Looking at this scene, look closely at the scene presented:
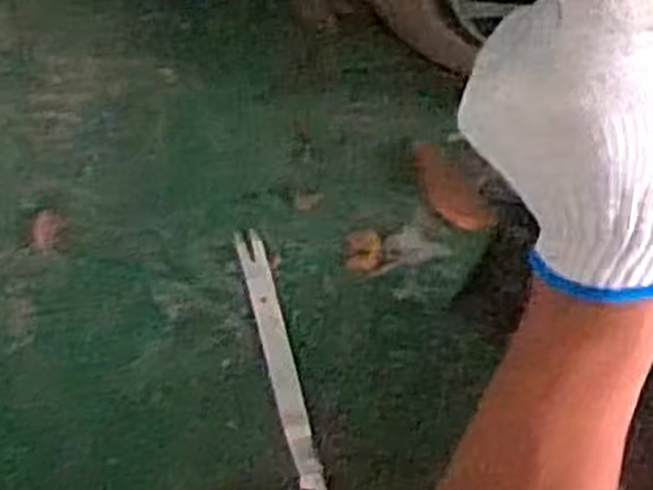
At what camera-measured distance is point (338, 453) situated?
33.05 inches

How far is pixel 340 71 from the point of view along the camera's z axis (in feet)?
2.755

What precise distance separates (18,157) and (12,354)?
171 millimetres

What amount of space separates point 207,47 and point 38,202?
201mm

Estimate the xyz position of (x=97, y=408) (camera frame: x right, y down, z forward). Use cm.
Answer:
(-19.7, 14.0, 87.8)

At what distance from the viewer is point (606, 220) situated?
1.063 feet

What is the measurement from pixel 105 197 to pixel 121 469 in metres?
0.233

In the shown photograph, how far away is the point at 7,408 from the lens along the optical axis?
2.925ft

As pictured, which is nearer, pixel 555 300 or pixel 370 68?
pixel 555 300

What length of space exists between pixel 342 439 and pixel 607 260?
0.535 meters

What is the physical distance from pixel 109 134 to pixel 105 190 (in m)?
0.050

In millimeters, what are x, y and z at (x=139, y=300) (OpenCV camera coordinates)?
(-161, 48, 876)

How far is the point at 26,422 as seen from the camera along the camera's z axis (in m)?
0.891

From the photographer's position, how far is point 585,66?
0.301 metres

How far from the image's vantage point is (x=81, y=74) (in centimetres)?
88.9

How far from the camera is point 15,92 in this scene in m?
0.888

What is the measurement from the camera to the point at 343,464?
33.01 inches

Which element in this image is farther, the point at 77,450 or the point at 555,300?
the point at 77,450

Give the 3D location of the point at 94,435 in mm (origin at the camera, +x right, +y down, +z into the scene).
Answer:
(-199, 163, 876)

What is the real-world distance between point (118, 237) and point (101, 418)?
0.156m

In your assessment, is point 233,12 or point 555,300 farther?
point 233,12
